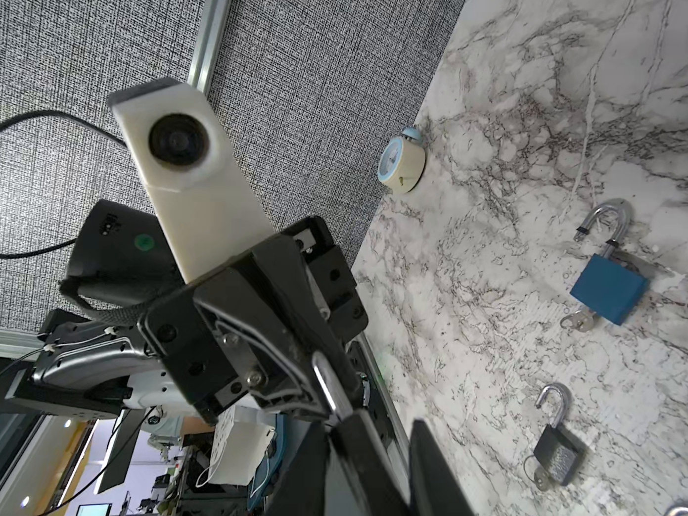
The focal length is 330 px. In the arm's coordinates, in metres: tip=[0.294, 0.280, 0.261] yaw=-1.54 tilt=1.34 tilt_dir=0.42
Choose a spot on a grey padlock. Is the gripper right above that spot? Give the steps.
Grey padlock: at (557, 451)
Where the gripper would land: (366, 438)
Gap right in the image: about -0.092 m, after correcting for the viewing angle (in raw pixels, the point is right of the landing spot)
Gap up in the image: about 0.023 m, after correcting for the viewing angle (in raw pixels, the point is below the landing spot)
Image right, in the arm's axes = (cos(yaw), sin(yaw)) = (cos(-1.54), sin(-1.54)) = (0.031, -1.000)
Image up, in the arm's axes = (-sin(yaw), cos(yaw)) = (1.000, 0.031)
Move = gap right * image right + gap up * image up = -0.092 * (0.031, -1.000) + 0.023 * (1.000, 0.031) = (0.020, 0.093) m
Target = tip + move = (0.294, 0.280) + (0.020, 0.093) = (0.314, 0.373) m
Length of the move = sqrt(0.020^2 + 0.093^2) = 0.095 m
Lined up (within 0.02 m)? 0.095 >= 0.02, so no
